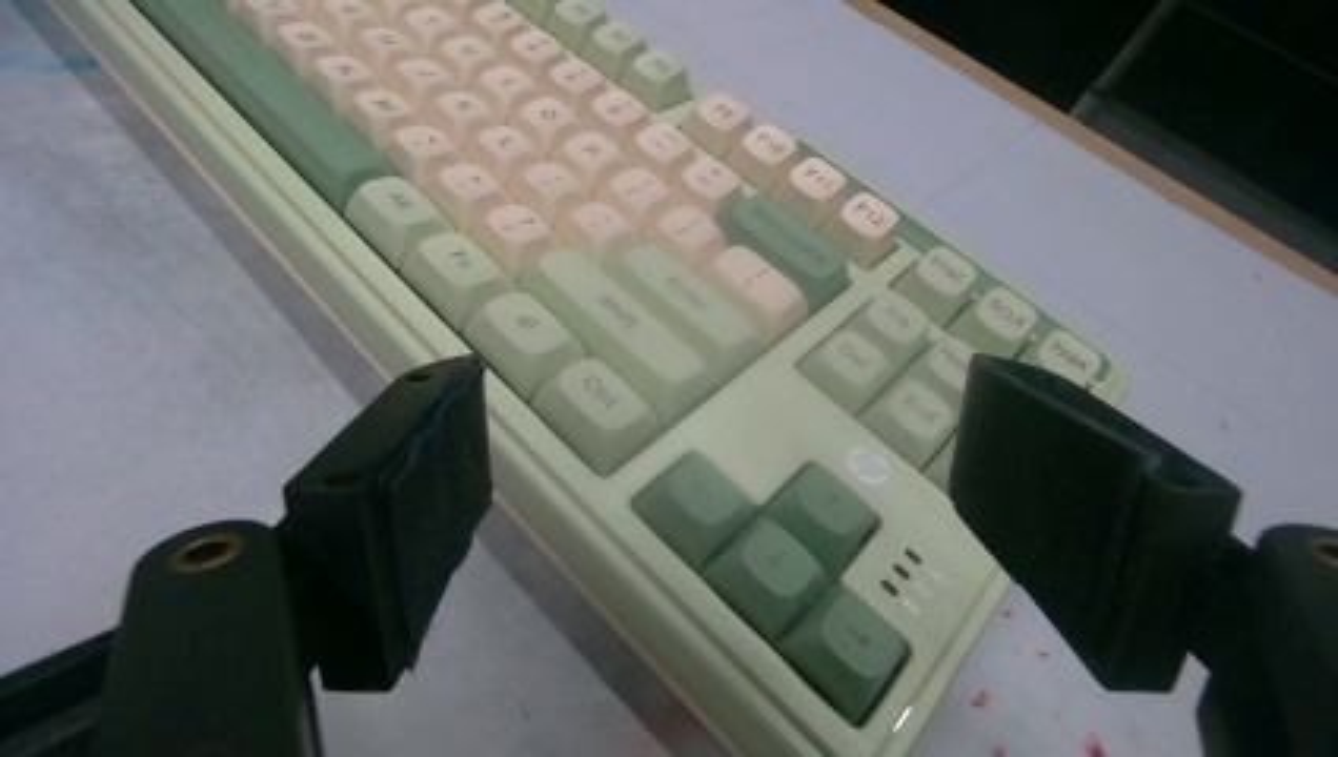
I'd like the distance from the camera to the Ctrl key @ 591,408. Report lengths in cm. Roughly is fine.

14 centimetres

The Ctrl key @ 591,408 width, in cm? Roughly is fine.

2 centimetres

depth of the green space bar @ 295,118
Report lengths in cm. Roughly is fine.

17 centimetres

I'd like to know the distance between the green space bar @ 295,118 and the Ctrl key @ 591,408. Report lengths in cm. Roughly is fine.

11 centimetres

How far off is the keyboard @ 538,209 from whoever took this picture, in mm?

177 millimetres

